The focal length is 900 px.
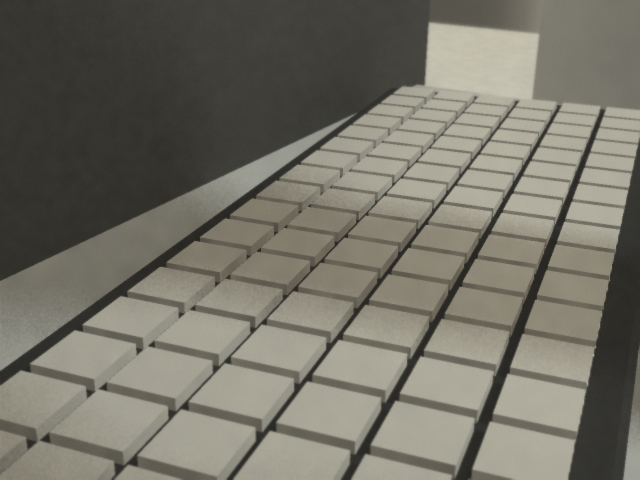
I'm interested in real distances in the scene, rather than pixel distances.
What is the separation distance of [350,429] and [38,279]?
0.135 m

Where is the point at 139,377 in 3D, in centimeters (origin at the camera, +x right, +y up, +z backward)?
(-3.7, -2.9, -18.7)

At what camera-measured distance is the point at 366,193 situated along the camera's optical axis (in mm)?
296

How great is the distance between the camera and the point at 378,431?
0.170 m

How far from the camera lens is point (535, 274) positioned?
0.244 metres

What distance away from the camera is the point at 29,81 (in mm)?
261

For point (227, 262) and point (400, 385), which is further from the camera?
point (227, 262)

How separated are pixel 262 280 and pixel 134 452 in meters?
0.073

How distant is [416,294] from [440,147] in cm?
12.8

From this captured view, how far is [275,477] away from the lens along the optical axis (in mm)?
157

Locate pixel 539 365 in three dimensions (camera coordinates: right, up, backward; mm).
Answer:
(47, -27, -194)

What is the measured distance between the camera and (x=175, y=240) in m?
0.298

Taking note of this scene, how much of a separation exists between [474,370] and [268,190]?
122 mm

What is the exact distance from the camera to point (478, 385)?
18.6 cm

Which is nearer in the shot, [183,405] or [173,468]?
[173,468]

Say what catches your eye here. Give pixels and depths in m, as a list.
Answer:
- keyboard (369, 314): 0.214 m

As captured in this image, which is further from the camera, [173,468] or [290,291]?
[290,291]

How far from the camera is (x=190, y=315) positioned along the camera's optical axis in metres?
0.213
